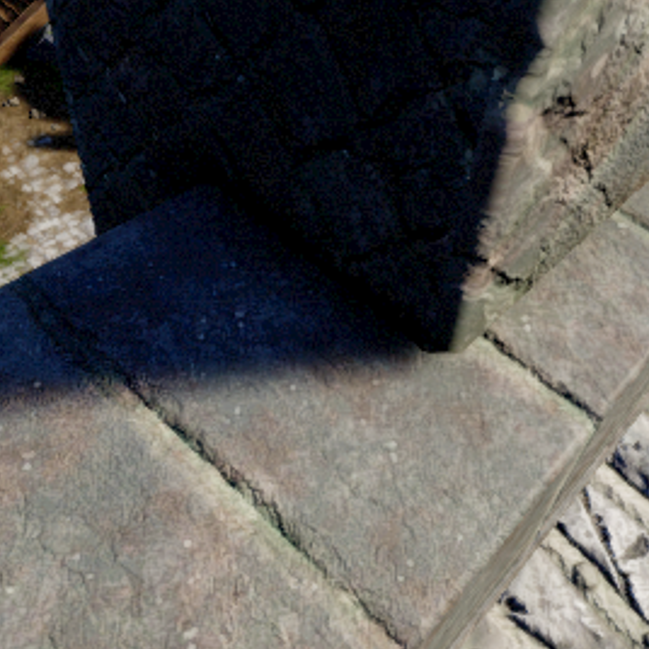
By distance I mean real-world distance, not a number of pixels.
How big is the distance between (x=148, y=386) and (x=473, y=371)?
1.84 ft

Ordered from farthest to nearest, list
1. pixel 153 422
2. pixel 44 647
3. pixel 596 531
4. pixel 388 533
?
pixel 596 531
pixel 153 422
pixel 388 533
pixel 44 647

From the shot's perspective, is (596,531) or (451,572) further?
(596,531)

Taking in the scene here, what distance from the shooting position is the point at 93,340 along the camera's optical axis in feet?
4.82

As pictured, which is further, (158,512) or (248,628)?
(158,512)

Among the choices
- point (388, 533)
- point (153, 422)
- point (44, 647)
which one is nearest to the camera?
point (44, 647)

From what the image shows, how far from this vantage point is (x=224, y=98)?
58.5 inches

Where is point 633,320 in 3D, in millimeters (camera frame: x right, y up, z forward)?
(639, 5, 1522)

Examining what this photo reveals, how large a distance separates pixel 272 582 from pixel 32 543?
0.34 metres

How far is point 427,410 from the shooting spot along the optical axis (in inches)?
54.8

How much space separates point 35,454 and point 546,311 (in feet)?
3.02

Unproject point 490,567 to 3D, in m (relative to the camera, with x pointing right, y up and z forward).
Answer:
(0.29, -0.41, 1.35)

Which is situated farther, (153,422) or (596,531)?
(596,531)

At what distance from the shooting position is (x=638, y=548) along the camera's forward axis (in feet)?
7.56

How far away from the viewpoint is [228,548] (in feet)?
4.09

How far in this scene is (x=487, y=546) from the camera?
1.25 meters

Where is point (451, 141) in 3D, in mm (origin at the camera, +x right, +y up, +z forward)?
(185, 266, 1090)

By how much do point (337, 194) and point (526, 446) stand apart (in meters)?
0.56

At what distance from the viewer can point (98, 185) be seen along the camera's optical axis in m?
2.20

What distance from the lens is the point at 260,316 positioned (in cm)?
151

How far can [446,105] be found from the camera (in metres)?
1.05

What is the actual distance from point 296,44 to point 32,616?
0.89 m

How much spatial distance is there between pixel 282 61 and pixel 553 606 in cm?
170
